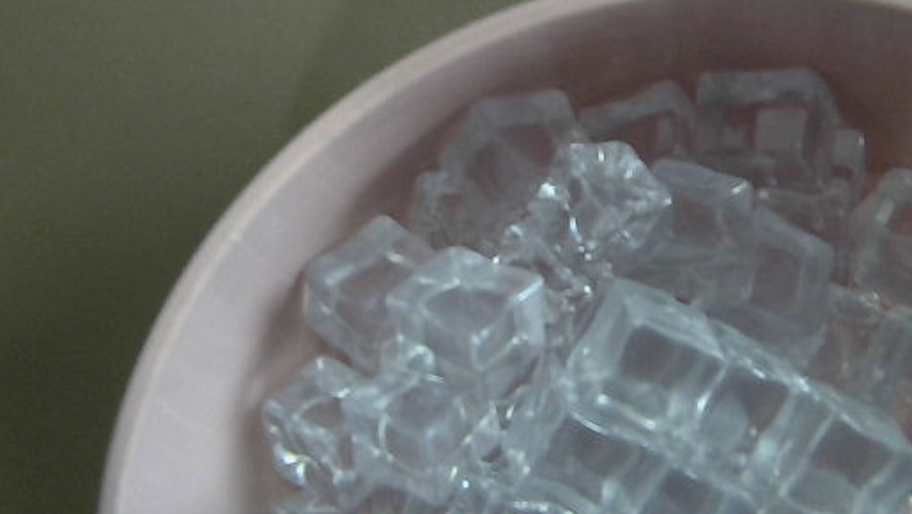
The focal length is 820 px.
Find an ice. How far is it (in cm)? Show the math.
Position in the image: (347, 282)
Edge pixels: (329, 341), (389, 218)
Size in pixels = sqrt((389 - 329)^2 + (341 - 218)^2) = 137 px
True size ≈ 2.9 cm
Depth = focal length * true size / size in pixels = 820 * 2.9 / 137 = 17.4 cm
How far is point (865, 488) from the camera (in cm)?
16.7
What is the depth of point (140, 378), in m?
0.12
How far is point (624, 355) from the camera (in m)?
0.16
